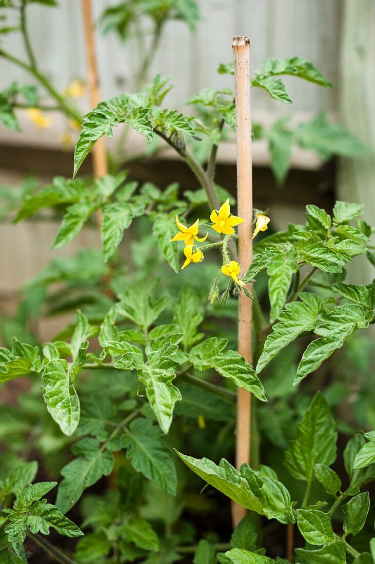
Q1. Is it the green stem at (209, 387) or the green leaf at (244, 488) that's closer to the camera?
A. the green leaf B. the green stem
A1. A

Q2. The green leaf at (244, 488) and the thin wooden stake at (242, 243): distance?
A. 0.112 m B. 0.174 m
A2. B

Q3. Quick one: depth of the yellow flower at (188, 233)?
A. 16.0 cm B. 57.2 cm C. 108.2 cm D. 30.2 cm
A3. B

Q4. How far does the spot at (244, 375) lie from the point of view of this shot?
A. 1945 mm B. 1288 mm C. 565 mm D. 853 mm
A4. C

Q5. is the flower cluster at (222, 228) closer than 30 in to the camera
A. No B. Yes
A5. B

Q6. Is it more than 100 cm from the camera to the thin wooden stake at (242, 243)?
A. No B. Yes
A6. A

